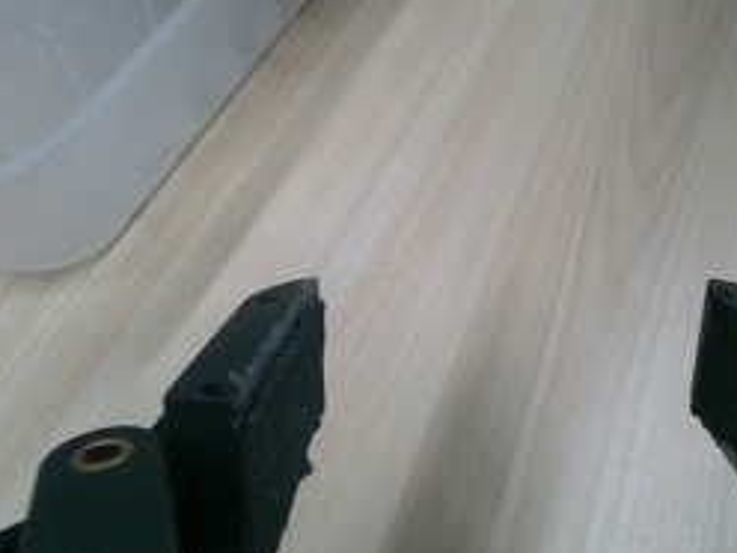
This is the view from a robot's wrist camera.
Can you tell me which is farther away, the spot at pixel (420, 224) or the spot at pixel (182, 447)? Format: JSON -> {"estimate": "spot at pixel (420, 224)"}
How far back from the lens is the spot at pixel (601, 272), in millimeters? Format: JSON -> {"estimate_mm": 190}
Depth comparison between the spot at pixel (438, 99) and the spot at pixel (390, 277): which is farther? Format: JSON -> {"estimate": "spot at pixel (438, 99)"}
i need the depth for the spot at pixel (369, 364)
Report lengths in millimeters. Format: JSON -> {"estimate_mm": 174}
What's the camera's distance to the spot at pixel (182, 426), in millimeters? Format: JSON -> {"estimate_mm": 74}
